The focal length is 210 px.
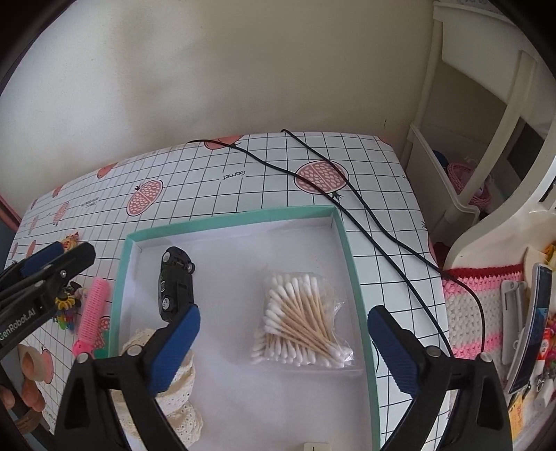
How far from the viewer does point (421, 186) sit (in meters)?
0.32

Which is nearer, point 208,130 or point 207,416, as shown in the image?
point 207,416

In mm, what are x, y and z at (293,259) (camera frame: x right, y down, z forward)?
(11, 14, 199)

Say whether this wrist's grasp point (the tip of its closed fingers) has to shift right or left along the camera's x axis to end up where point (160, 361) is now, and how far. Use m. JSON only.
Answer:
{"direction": "left", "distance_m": 0.048}

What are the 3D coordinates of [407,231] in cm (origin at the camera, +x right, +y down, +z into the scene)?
(13.9, -1.5, 20.8)

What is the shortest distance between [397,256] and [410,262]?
0.052 feet

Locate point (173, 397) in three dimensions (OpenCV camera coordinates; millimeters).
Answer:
(-79, 112, 111)

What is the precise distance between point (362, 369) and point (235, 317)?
116 millimetres

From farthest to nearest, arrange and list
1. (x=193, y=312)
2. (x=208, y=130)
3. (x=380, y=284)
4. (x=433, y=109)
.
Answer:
(x=208, y=130)
(x=433, y=109)
(x=380, y=284)
(x=193, y=312)

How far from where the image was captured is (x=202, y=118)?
0.35m

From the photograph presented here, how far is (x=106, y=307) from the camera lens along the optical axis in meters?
0.19

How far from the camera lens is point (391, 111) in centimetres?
31.1

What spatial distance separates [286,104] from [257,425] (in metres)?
0.46

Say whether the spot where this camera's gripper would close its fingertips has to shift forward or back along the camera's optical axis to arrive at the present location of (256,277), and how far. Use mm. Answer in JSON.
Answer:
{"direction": "forward", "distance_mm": 64}

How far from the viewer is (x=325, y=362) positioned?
134mm

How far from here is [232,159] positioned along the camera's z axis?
0.29m

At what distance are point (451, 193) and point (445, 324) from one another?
0.584 feet

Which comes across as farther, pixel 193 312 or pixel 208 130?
pixel 208 130

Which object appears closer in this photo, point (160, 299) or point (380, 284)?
point (160, 299)

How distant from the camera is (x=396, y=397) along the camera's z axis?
13.1 centimetres

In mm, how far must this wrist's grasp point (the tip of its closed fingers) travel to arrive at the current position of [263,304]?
56

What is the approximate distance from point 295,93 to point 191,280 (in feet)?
1.14

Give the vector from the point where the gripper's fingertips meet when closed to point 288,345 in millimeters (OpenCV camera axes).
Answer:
(4, 34, 10)

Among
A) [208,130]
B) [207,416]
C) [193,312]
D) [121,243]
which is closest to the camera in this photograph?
[193,312]

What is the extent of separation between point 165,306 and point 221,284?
0.189 feet

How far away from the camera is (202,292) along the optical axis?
0.19 meters

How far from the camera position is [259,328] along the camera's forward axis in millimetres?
161
